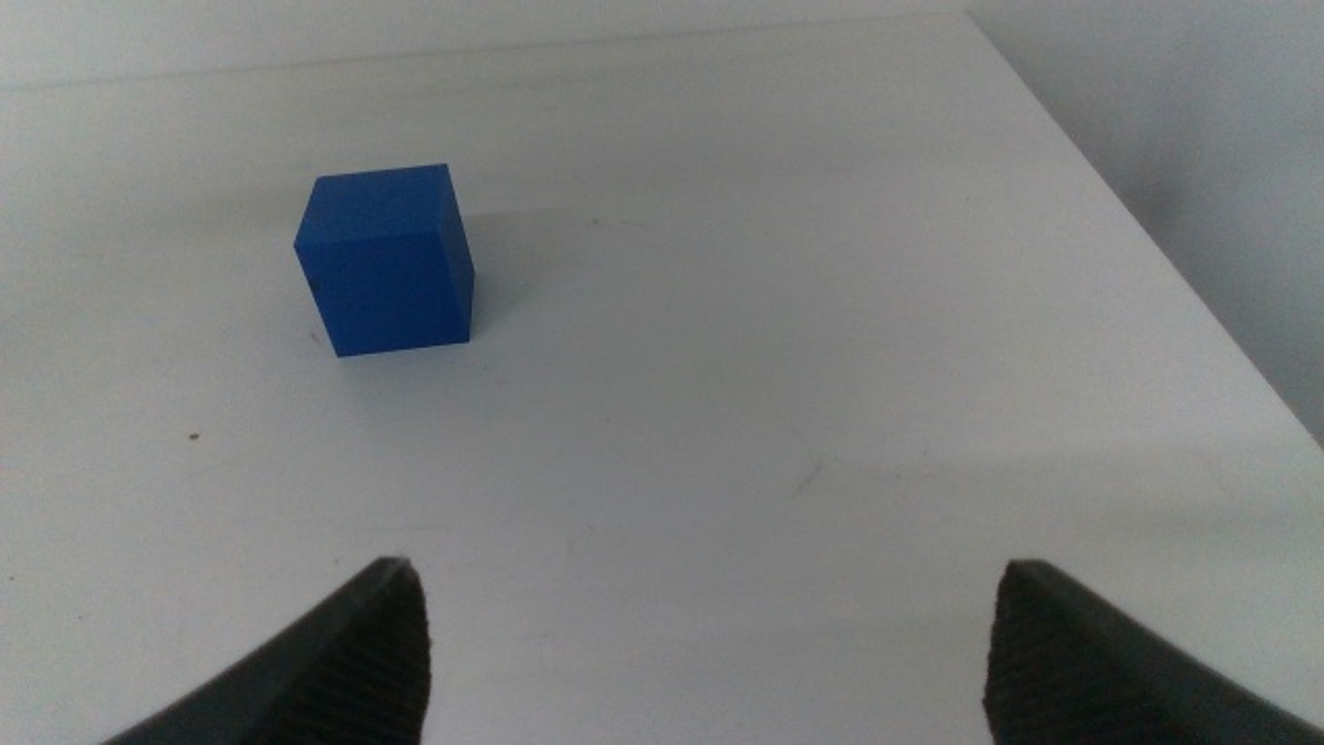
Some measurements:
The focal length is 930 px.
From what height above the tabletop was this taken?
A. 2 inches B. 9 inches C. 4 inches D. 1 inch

B.

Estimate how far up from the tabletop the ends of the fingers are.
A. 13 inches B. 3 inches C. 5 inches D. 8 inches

C.

